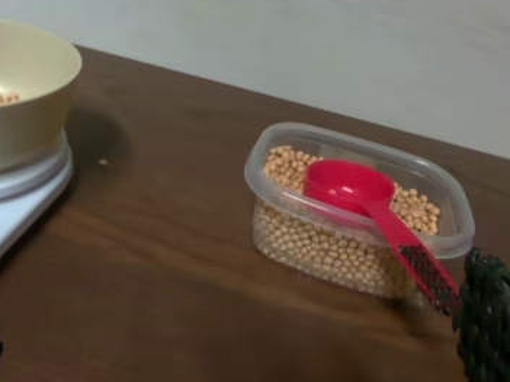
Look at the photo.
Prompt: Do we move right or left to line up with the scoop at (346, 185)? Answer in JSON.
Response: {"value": "right"}

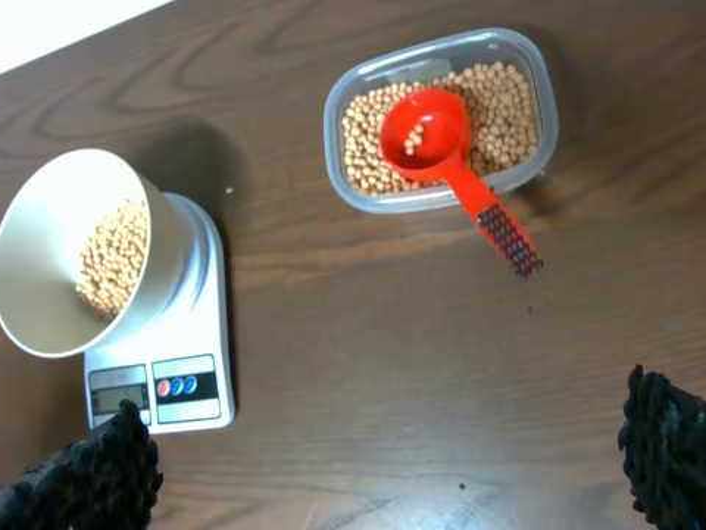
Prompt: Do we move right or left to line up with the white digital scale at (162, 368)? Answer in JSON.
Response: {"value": "left"}

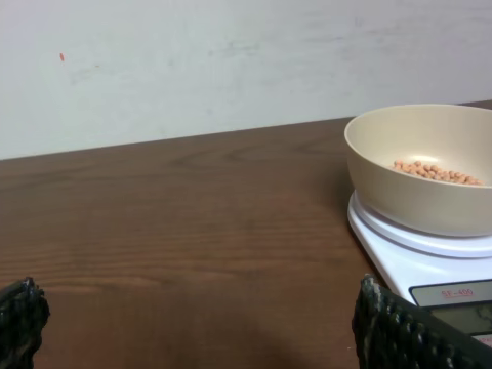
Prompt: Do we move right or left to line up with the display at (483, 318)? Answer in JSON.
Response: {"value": "right"}

